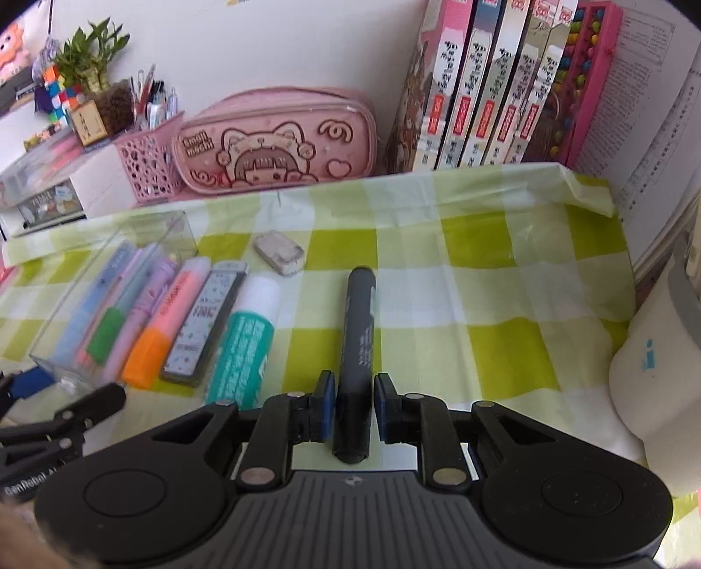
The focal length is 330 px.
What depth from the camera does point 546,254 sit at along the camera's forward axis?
22.9 cm

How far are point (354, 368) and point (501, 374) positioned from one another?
0.298 feet

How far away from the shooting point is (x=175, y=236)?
0.235 metres

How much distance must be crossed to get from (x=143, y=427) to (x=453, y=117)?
0.293 meters

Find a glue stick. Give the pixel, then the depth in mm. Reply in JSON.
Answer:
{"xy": [246, 345], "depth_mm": 166}

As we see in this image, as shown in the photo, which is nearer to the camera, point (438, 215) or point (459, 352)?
point (459, 352)

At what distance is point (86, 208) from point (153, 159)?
0.104 metres

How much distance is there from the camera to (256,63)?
300mm

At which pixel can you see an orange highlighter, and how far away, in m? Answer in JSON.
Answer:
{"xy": [150, 350], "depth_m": 0.182}

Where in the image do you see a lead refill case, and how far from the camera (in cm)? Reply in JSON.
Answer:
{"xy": [205, 328], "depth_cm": 20.2}

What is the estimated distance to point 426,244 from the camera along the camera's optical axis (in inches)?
10.12

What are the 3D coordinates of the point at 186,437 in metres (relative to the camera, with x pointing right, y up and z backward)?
(-0.043, -0.035, -0.072)

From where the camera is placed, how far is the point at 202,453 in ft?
0.197

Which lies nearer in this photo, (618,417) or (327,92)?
(618,417)

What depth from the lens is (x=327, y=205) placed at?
0.285 meters

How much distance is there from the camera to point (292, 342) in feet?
0.658

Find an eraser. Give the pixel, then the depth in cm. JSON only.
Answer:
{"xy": [281, 252], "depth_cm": 24.7}

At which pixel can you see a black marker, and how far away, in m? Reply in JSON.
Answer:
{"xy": [357, 341], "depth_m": 0.170}

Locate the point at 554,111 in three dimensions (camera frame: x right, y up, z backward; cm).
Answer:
(20.4, 19.5, -24.0)

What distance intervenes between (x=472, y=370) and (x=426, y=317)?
48mm

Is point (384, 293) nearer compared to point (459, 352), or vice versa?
point (459, 352)

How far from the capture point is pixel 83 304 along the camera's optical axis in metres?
0.186

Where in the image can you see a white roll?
(653, 372)
